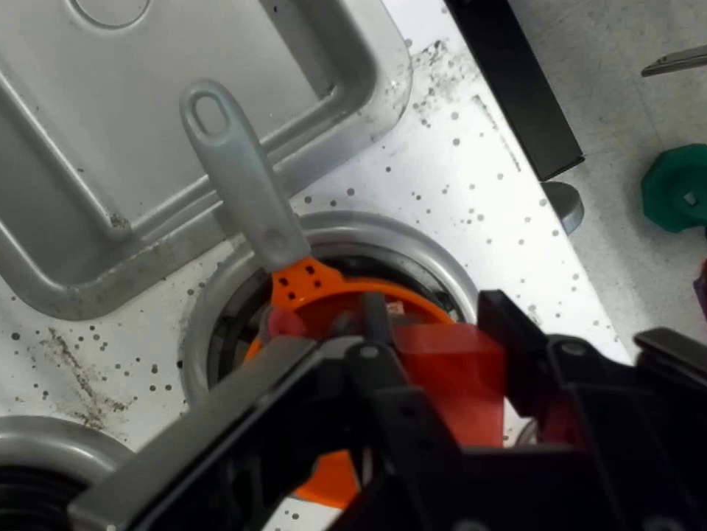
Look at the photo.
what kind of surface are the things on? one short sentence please they're on a white speckled toy kitchen counter with a grey sink and stove burners.
Which is nearer to the camera, would you say: the spot at pixel (399, 425) or the orange block @ (452, 375)? The spot at pixel (399, 425)
farther from camera: the spot at pixel (317, 95) than the spot at pixel (303, 218)? Yep
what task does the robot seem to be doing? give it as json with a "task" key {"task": "moving a red object over the orange pan, maybe putting it in or taking it out"}
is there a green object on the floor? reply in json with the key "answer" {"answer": "yes"}
Can you tell me which is farther away, the spot at pixel (484, 350) or the spot at pixel (366, 120)? The spot at pixel (366, 120)
depth of the spot at pixel (242, 265) 22 centimeters
